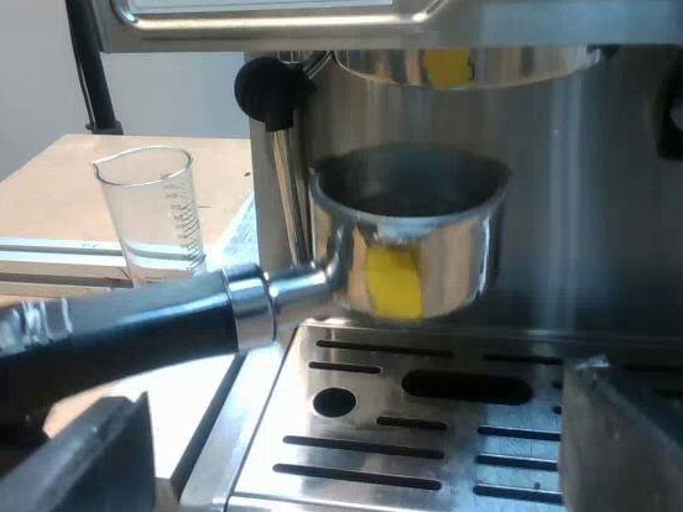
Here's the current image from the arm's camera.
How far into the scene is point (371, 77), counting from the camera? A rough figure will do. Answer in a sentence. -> From where the picture was taken, point (371, 77) is about 22 centimetres away.
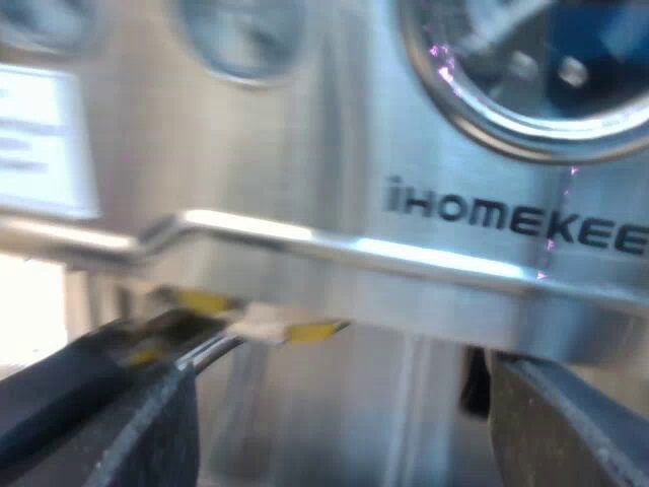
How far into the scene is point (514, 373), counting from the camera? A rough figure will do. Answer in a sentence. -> From where the picture was taken, point (514, 373) is about 10 centimetres away.
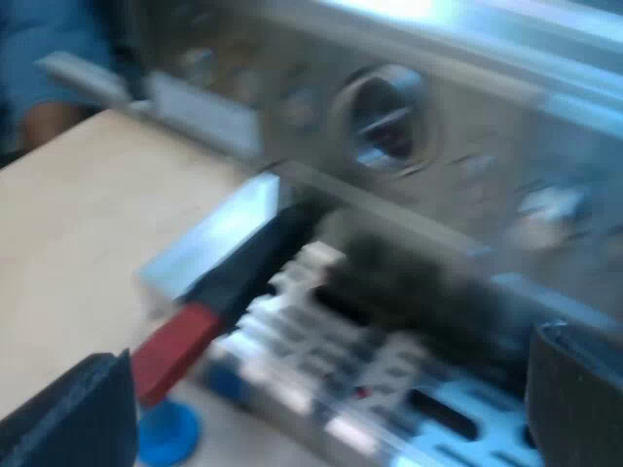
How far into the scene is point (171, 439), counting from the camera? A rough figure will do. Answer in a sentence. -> From where the picture was taken, point (171, 439) is about 43 centimetres away.
